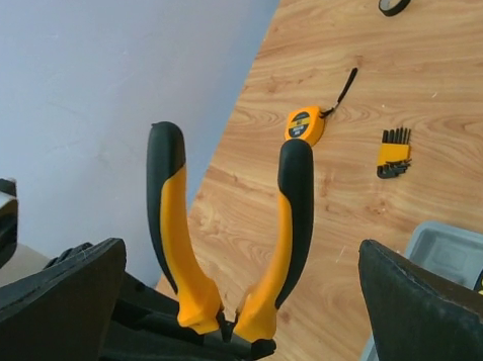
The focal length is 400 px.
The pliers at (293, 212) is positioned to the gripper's right.
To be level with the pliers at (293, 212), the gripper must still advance 0.4 inches.
